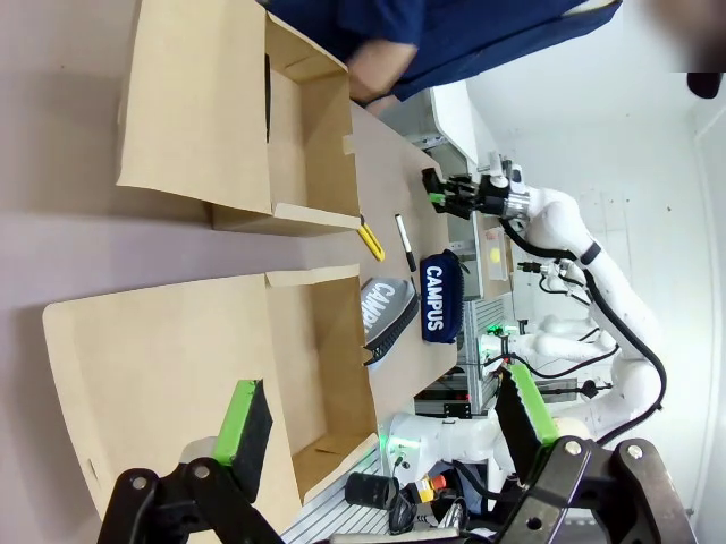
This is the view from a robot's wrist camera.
What's the as-the-crow-flies distance from the point at x=410, y=419 to the point at x=712, y=298? (in meters) Reply in plain English.
Close to 3.053 m.
Let me know the depth of the point at x=131, y=113. (in meters) Reply in plain English.
The point at x=131, y=113 sits about 0.213 m away.
Calculate the distance from the point at x=64, y=81 to the point at x=131, y=113. (in meters) Reply in plain English.
Straight line: 0.147 m.
Is the point at x=639, y=127 located more distant from the camera compared to the point at x=166, y=367?
Yes
What's the distance between the point at x=166, y=367 and the point at x=575, y=468? (in meters) Reply in plain English.
approx 0.275 m
Which one's further back, the point at x=575, y=468 or the point at x=410, y=419? Reply in plain English.
The point at x=410, y=419 lies farther out.
From the viewpoint of this shot, is the point at x=64, y=81 under 0.6 m away?
Yes
For this image, determine the depth of the point at x=712, y=298. (in meters) Reply in plain English.
2.463 m.
